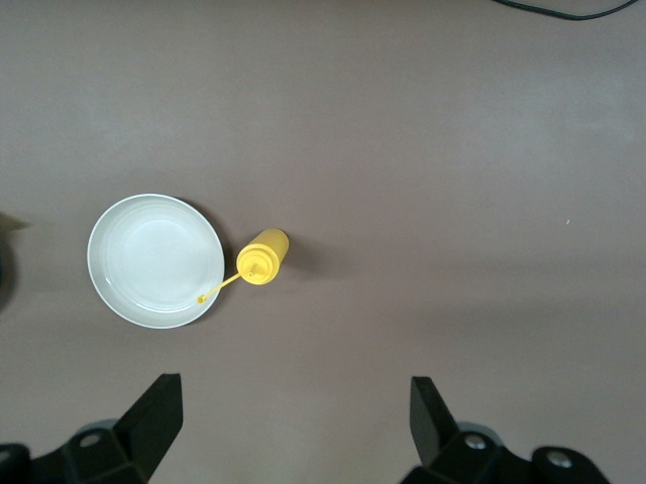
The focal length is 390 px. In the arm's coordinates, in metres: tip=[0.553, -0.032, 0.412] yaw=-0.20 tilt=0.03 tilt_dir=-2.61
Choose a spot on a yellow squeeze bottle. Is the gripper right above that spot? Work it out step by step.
Yellow squeeze bottle: at (264, 257)
Where the gripper would land: (322, 245)
Offset right in the image ≈ -0.060 m
Offset up in the image ≈ 0.008 m, after correcting for the viewing angle (in raw pixels, the point is below the landing spot)
Image right, in the arm's axes = (cos(yaw), sin(yaw)) = (cos(-0.20), sin(-0.20)) = (0.980, -0.199)
Image up, in the arm's axes = (-sin(yaw), cos(yaw)) = (0.199, 0.980)
Move = offset right × image right + offset up × image up = -0.060 × (0.980, -0.199) + 0.008 × (0.199, 0.980) = (-0.057, 0.020) m
New position = tip + move = (0.553, -0.032) + (-0.057, 0.020) = (0.496, -0.012) m
Distance to move = √((-0.057)² + 0.020²) = 0.060 m
Lined up (within 0.02 m)? 0.060 ≥ 0.02, so no
